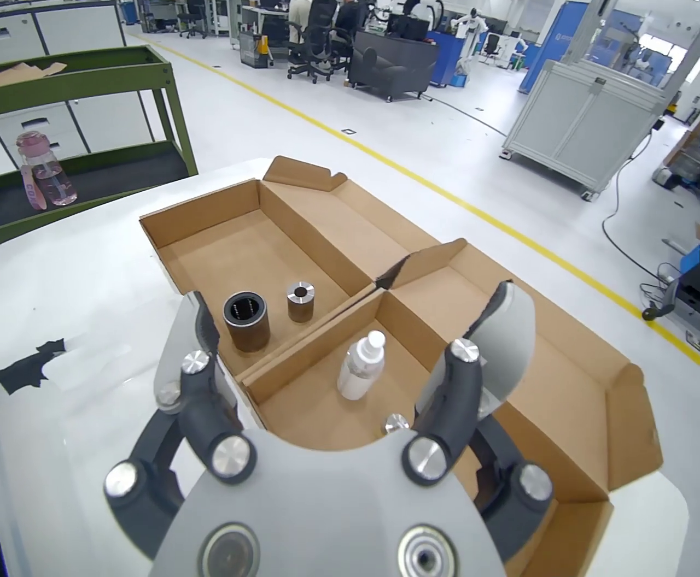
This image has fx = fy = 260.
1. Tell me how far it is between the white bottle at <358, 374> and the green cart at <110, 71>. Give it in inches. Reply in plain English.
A straight line from the white bottle at <358, 374> to the green cart at <110, 71> would be 34 in long.
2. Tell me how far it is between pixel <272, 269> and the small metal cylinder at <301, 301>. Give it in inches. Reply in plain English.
A straight line from pixel <272, 269> to the small metal cylinder at <301, 301> would be 5 in long.
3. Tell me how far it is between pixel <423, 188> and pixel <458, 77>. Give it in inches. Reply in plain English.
A straight line from pixel <423, 188> to pixel <458, 77> would be 176 in long.
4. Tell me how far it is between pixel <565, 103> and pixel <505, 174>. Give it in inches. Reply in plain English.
A straight line from pixel <565, 103> to pixel <505, 174> would be 30 in long.
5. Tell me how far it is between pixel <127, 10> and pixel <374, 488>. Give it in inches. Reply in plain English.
A straight line from pixel <127, 10> to pixel <374, 488> would be 313 in long.
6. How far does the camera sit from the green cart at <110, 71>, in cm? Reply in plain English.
The camera sees the green cart at <110, 71> at a depth of 56 cm.
